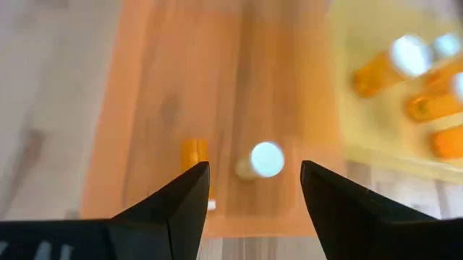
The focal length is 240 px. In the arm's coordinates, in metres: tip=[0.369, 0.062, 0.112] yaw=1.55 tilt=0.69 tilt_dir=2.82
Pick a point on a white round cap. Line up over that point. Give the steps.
White round cap: pixel (268, 156)
Where the gripper would land: (220, 186)
Offset right in the picture ≈ 0.024 m
Offset up in the picture ≈ 0.017 m
Picture right, in the arm's axes = (cos(yaw), sin(yaw)) = (cos(1.55), sin(1.55)) = (0.021, 1.000)
Picture up, in the arm's axes = (-sin(yaw), cos(yaw)) = (-1.000, 0.021)
Move = offset right · picture right + offset up · picture up = 0.024 · (0.021, 1.000) + 0.017 · (-1.000, 0.021) = (-0.016, 0.024) m
Target = tip + move = (0.369, 0.062) + (-0.016, 0.024) = (0.353, 0.086) m
Distance to move = √((-0.016)² + 0.024²) = 0.029 m
Lined up before the move (within 0.02 m)? 0.029 ≥ 0.02, so no
